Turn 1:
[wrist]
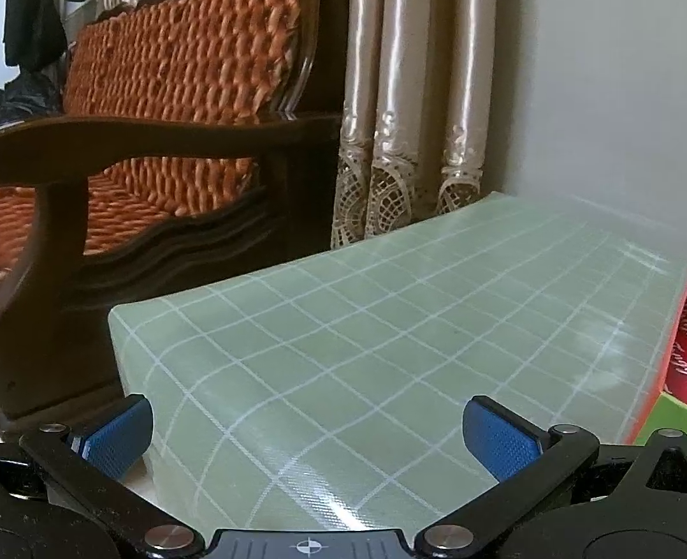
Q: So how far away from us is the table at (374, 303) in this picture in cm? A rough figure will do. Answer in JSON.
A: {"estimate_cm": 33}
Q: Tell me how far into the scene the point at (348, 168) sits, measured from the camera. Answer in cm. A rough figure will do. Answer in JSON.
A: {"estimate_cm": 67}
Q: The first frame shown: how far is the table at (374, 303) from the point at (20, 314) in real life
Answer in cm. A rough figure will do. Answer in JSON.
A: {"estimate_cm": 44}
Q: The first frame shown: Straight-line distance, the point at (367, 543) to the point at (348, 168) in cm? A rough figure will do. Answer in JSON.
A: {"estimate_cm": 64}
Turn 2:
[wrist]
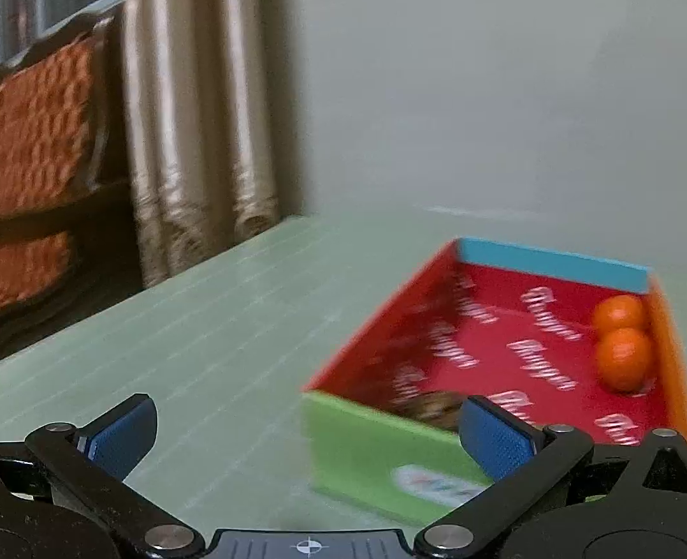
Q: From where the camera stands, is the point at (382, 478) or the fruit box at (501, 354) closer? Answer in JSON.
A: {"estimate": "point at (382, 478)"}
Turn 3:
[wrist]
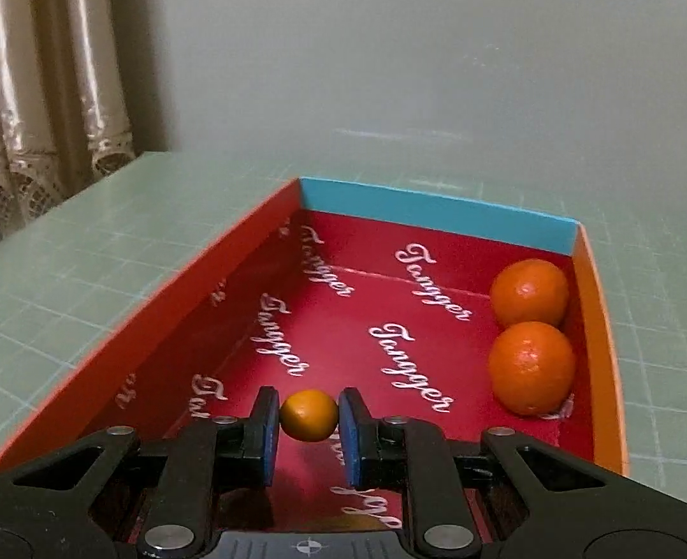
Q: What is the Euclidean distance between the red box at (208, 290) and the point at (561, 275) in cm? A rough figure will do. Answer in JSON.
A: {"estimate_cm": 17}
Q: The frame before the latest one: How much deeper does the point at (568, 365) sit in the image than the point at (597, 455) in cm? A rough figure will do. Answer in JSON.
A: {"estimate_cm": 22}
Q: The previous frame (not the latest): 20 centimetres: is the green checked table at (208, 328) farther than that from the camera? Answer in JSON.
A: {"estimate": true}
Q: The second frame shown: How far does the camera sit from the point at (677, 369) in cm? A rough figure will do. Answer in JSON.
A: {"estimate_cm": 20}
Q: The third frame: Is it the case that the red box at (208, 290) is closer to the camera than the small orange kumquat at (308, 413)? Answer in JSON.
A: {"estimate": false}
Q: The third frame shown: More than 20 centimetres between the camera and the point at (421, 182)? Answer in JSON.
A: {"estimate": true}
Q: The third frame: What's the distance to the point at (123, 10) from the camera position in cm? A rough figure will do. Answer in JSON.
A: {"estimate_cm": 50}
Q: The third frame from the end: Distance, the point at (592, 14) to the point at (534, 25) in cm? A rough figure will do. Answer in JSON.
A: {"estimate_cm": 9}
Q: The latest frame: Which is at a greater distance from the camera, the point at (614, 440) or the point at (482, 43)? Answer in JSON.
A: {"estimate": "point at (482, 43)"}
